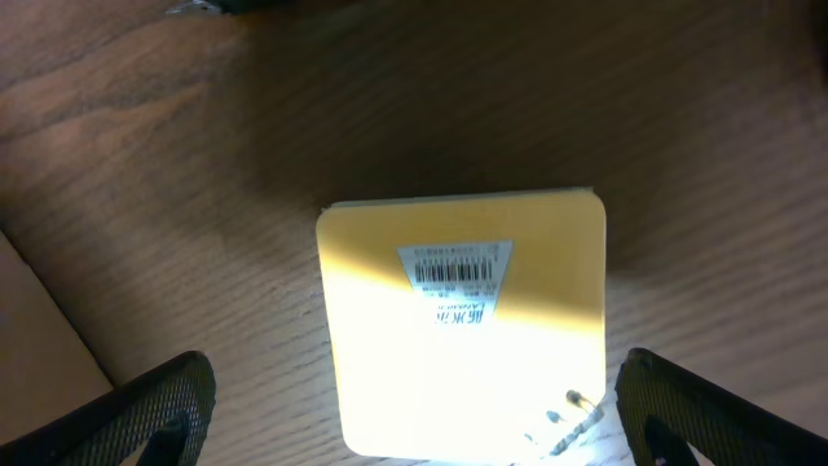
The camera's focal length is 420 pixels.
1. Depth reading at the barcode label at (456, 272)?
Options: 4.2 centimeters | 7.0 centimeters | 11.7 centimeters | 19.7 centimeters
11.7 centimeters
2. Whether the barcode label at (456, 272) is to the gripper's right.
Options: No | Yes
Yes
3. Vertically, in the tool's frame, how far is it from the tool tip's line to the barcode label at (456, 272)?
Up 1.2 centimeters
